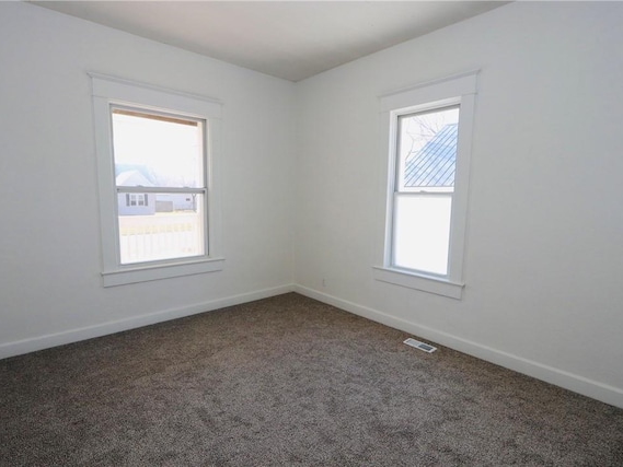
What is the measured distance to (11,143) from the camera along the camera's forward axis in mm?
2536

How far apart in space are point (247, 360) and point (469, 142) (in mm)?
2512

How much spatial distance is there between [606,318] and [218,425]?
2.51 m

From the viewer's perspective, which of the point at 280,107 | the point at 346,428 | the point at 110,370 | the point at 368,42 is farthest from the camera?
the point at 280,107

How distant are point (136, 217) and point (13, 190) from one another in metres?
0.93

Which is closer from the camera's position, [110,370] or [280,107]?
[110,370]

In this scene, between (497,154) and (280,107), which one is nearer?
(497,154)

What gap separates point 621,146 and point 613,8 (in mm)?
836

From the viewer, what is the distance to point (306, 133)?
4238mm

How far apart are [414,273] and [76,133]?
3247 millimetres

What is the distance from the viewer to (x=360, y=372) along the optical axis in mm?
2552

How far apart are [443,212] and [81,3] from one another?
3.38m

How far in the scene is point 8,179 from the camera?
2543 mm

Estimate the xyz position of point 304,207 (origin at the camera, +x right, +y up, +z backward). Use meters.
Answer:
(-0.09, 0.34, -4.35)

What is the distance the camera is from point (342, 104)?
375 cm

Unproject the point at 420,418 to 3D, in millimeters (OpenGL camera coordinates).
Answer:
(658, -1114, -2034)

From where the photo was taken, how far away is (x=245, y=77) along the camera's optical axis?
3856 millimetres

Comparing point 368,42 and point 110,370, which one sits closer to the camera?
point 110,370

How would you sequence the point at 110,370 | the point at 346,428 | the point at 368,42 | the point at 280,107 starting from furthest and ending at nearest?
the point at 280,107 > the point at 368,42 > the point at 110,370 > the point at 346,428

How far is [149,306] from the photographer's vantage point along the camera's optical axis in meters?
3.35

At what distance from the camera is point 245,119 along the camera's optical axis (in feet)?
12.8

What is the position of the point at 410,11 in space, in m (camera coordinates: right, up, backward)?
(0.76, 1.71, -2.60)

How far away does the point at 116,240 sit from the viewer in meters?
3.10
